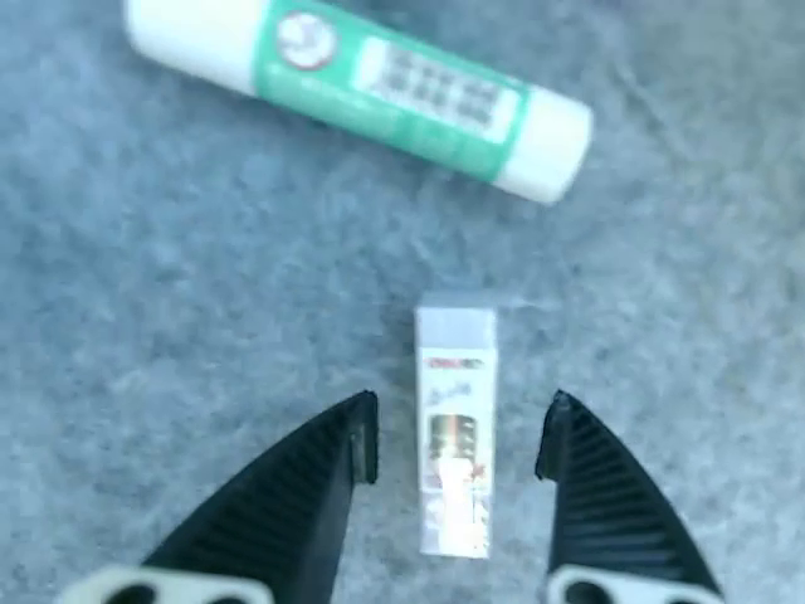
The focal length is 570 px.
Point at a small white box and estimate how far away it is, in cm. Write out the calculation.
Pixel: (455, 379)
Edges: (418, 428), (494, 428)
Size in pixels = 494 - 418 = 76 px
Real size ≈ 1.6 cm
Depth = focal length * real size / size in pixels = 570 * 1.6 / 76 = 12.0 cm
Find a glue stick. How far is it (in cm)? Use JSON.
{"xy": [366, 88], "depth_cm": 10.1}
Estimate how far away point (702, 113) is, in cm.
12.0
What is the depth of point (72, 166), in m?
0.12
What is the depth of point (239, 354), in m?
0.13
